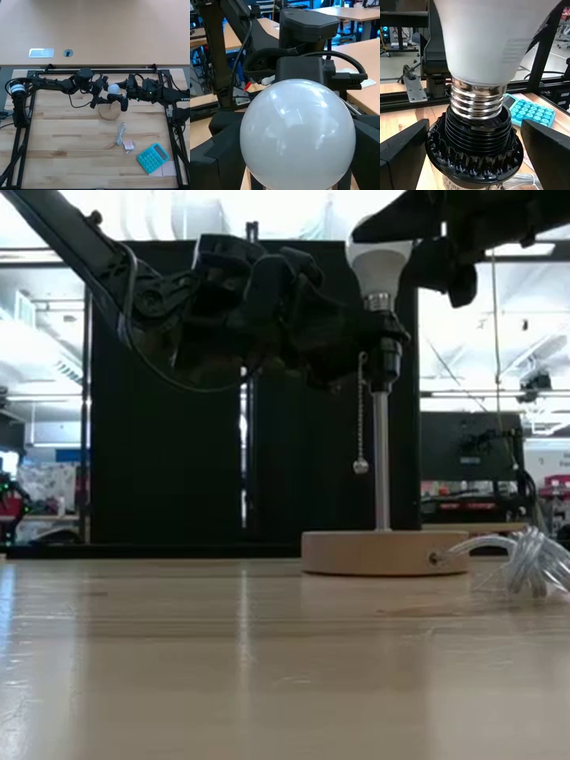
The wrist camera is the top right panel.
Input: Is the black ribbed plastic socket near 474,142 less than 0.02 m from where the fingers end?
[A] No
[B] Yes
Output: A
